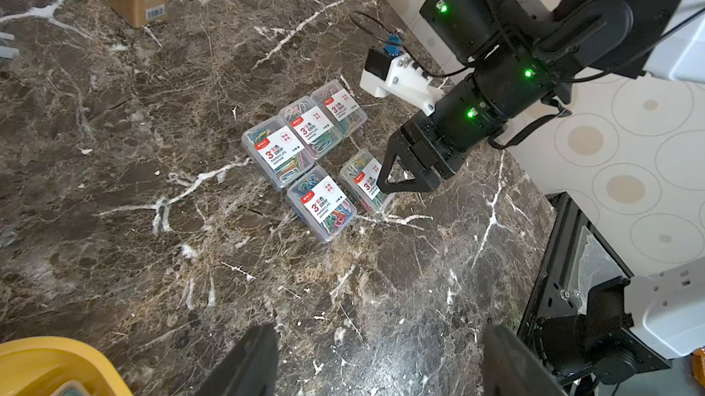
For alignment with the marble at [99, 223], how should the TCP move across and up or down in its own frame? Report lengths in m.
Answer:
0.231 metres to the left; 0.087 metres down.
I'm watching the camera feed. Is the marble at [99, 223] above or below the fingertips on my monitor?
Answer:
Above.
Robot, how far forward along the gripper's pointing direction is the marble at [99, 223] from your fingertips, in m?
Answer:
0.160 metres.
